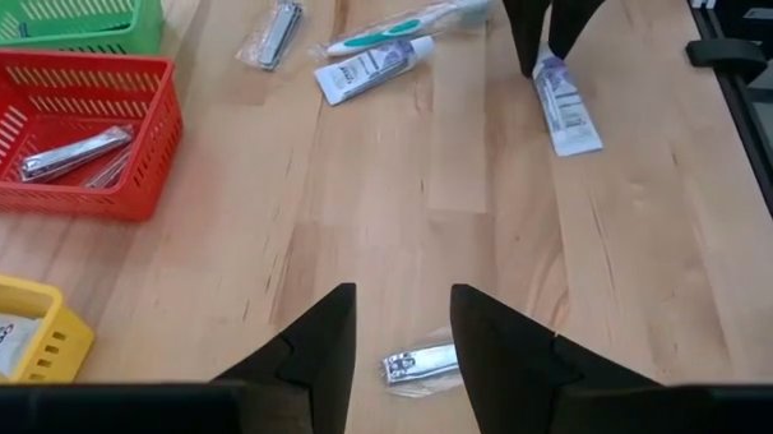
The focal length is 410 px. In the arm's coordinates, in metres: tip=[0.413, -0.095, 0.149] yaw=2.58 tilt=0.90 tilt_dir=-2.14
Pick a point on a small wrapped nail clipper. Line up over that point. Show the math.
Small wrapped nail clipper: pixel (419, 365)
Spot straight below the gripper: (385, 402)
Offset right in the picture: about 0.018 m
Offset up in the picture: about 0.018 m
Picture right, in the arm's axes = (cos(yaw), sin(yaw)) = (cos(2.58), sin(2.58)) = (-0.846, 0.533)
Picture up, in the arm's axes = (-sin(yaw), cos(yaw)) = (-0.533, -0.846)
Move = offset right * picture right + offset up * picture up = 0.018 * (-0.846, 0.533) + 0.018 * (-0.533, -0.846) = (-0.025, -0.006) m
Target = tip + move = (0.413, -0.095) + (-0.025, -0.006) = (0.388, -0.101) m
Length of the move = sqrt((-0.025)^2 + (-0.006)^2) = 0.026 m
Lined up already (within 0.02 m)? 0.026 >= 0.02, so no
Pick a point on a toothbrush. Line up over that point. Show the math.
Toothbrush: pixel (403, 29)
Spot straight below the gripper: (385, 402)
Offset right in the picture: about 0.020 m
Offset up in the picture: about 0.303 m
Picture right, in the arm's axes = (cos(yaw), sin(yaw)) = (cos(2.58), sin(2.58)) = (-0.846, 0.533)
Picture up, in the arm's axes = (-sin(yaw), cos(yaw)) = (-0.533, -0.846)
Move = offset right * picture right + offset up * picture up = 0.020 * (-0.846, 0.533) + 0.303 * (-0.533, -0.846) = (-0.178, -0.246) m
Target = tip + move = (0.413, -0.095) + (-0.178, -0.246) = (0.235, -0.341) m
Length of the move = sqrt((-0.178)^2 + (-0.246)^2) = 0.304 m
Lined up already (within 0.02 m)? 0.304 >= 0.02, so no
